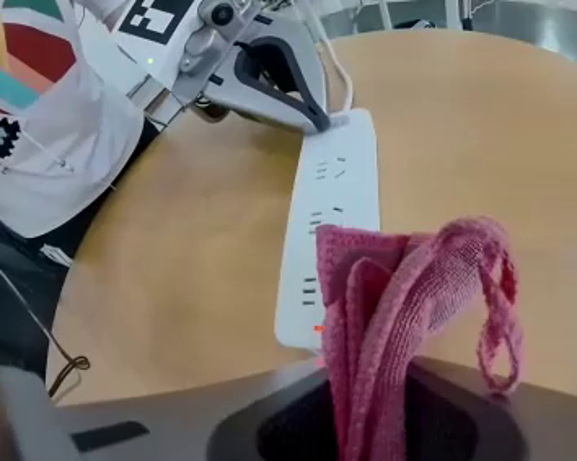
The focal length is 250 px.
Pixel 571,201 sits 9.5 centimetres from the camera.
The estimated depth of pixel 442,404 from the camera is 5.6 centimetres.
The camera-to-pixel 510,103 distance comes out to 15.0 centimetres.
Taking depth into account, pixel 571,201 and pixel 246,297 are 25.1 centimetres apart.
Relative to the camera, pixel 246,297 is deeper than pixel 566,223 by 10.1 centimetres.
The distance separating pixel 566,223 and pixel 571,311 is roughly 6.0 centimetres.
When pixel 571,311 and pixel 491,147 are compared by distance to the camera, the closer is pixel 571,311.
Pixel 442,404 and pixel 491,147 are 18.7 centimetres apart.
